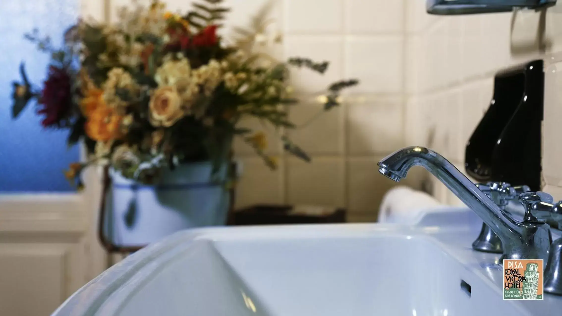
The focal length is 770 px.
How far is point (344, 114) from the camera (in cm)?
145.8
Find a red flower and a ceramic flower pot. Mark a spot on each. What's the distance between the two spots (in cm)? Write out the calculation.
Red flower: at (55, 97), depth ≈ 121.0 cm
Ceramic flower pot: at (166, 204), depth ≈ 118.6 cm
Difference in the image plane ≈ 24.4 cm
Depth difference = 121.0 − 118.6 = 2.4 cm
Distance = √(difference in the image plane² + depth difference²) = √(24.4² + 2.4²) = 24.5 cm
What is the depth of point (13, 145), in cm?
153.1
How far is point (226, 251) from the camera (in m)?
0.925
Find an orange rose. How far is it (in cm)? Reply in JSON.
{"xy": [165, 107], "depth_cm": 112.0}
